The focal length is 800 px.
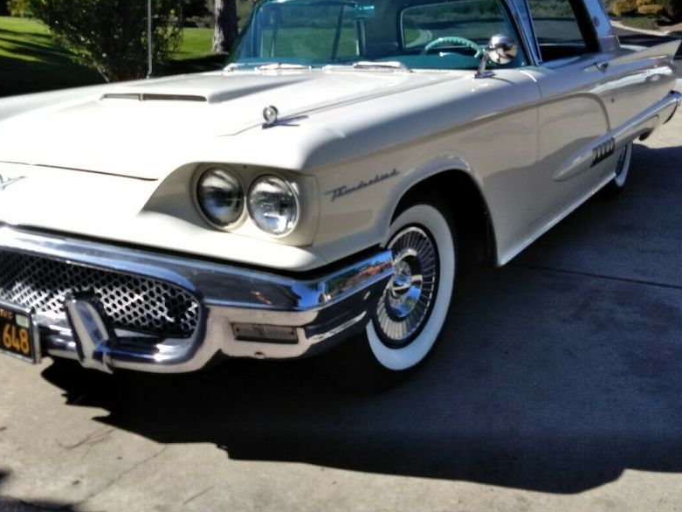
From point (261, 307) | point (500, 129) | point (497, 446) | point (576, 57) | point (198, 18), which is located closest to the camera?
point (261, 307)

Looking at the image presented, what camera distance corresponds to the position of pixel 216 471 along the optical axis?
2.58 metres

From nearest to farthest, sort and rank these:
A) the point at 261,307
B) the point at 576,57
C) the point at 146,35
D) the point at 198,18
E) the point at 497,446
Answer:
the point at 261,307
the point at 497,446
the point at 576,57
the point at 146,35
the point at 198,18

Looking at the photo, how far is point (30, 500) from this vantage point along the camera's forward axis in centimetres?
242

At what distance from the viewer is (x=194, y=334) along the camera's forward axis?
93.1 inches

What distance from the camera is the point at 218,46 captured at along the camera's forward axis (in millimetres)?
21880

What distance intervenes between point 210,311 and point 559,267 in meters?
2.58

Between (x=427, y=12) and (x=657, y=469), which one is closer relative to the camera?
(x=657, y=469)

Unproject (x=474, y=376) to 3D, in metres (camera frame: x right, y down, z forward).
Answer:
(0.52, 0.46, 3.11)

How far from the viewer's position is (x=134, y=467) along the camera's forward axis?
2.60 m

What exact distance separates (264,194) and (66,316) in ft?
2.38

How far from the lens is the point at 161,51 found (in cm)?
1196

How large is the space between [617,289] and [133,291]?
252 centimetres

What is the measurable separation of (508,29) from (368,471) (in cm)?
218

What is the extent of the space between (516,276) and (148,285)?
2.32 metres

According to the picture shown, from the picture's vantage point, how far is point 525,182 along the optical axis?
353 centimetres

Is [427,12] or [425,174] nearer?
[425,174]

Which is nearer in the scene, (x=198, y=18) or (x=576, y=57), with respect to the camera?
(x=576, y=57)

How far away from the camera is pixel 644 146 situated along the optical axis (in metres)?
7.80

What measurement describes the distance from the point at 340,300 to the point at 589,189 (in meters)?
2.81

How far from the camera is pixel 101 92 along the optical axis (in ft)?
11.4

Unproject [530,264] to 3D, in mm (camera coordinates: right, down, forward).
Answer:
(1046, 43, 4417)

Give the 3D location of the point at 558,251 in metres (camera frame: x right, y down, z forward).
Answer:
(1.26, -0.03, 4.64)
